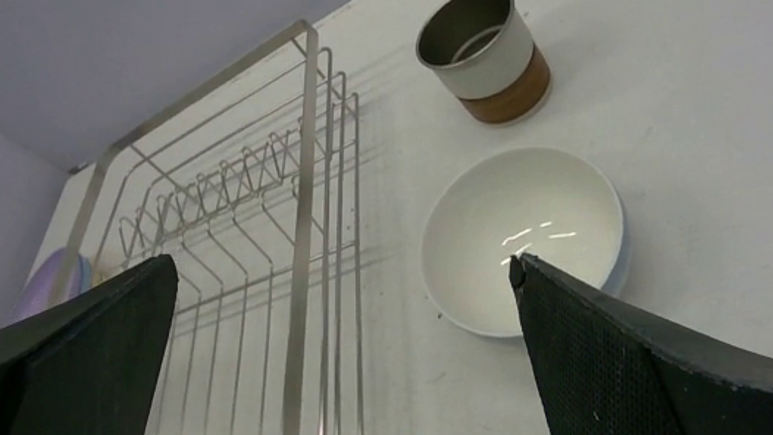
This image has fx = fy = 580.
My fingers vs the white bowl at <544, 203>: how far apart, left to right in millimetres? Right by 128 mm.
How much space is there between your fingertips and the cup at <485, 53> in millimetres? 274 mm.
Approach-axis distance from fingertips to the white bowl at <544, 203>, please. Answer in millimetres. 143 mm.
